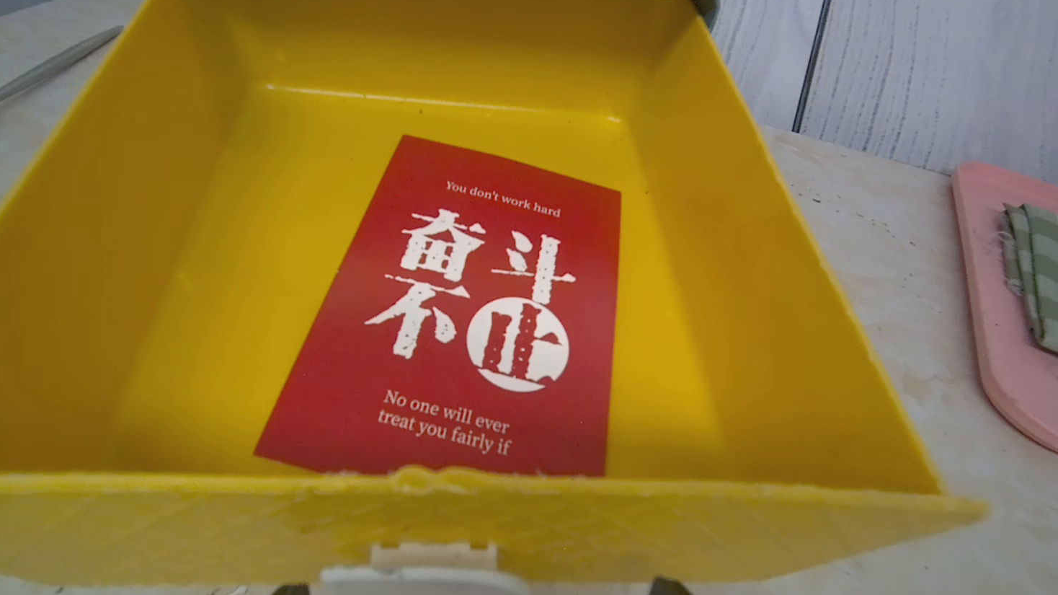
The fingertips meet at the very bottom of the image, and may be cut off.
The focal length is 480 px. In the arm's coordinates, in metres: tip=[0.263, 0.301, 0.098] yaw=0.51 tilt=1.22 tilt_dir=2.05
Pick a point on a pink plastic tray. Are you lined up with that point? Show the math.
Pink plastic tray: pixel (1043, 418)
Spot straight below the gripper: (487, 594)
Offset right in the image ≈ 0.297 m
Offset up in the image ≈ 0.110 m
Image right, in the arm's axes = (cos(yaw), sin(yaw)) = (cos(0.51), sin(0.51)) = (0.873, 0.488)
Image up, in the arm's axes = (-sin(yaw), cos(yaw)) = (-0.488, 0.873)
Move = offset right · image right + offset up · image up = 0.297 · (0.873, 0.488) + 0.110 · (-0.488, 0.873) = (0.206, 0.241) m
Goal = tip + move = (0.263, 0.301) + (0.206, 0.241) = (0.469, 0.542) m
Distance to move = √(0.206² + 0.241²) = 0.317 m
Lined up (within 0.02 m)? 0.317 ≥ 0.02, so no
